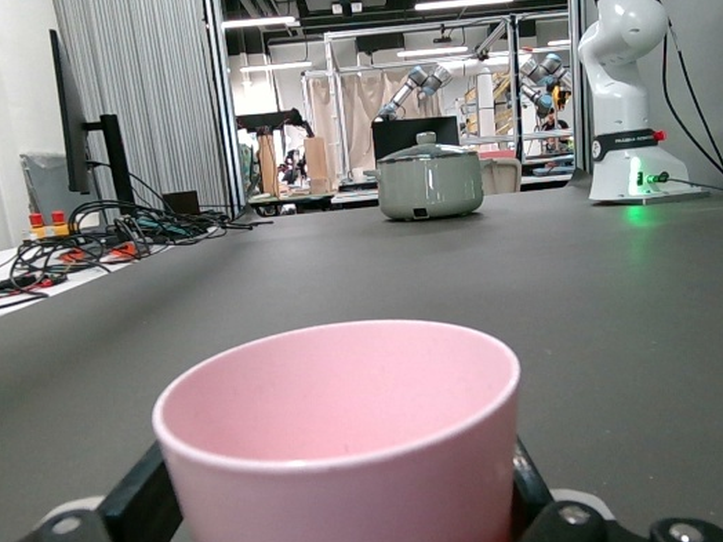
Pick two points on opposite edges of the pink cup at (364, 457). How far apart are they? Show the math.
Real span ≈ 7.1 cm
Endpoints: (164, 457), (511, 457)
Span in the image = 511 - 164 = 347 px
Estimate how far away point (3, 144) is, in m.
2.35
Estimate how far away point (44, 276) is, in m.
0.91
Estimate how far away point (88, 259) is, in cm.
109.8
